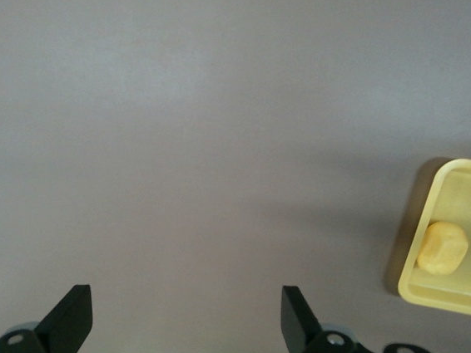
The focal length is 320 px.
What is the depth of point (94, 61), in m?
0.55
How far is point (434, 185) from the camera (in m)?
0.52
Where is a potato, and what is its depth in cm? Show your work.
Pixel: (443, 247)
Edge pixels: (435, 275), (452, 223)
Span in the image = √((452 − 435)² + (275 − 223)²) = 55 px
True span ≈ 9.0 cm
Distance = focal length × true span / span in the image = 320 × 9.0 / 55 = 52.4 cm
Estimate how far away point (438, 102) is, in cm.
50.2
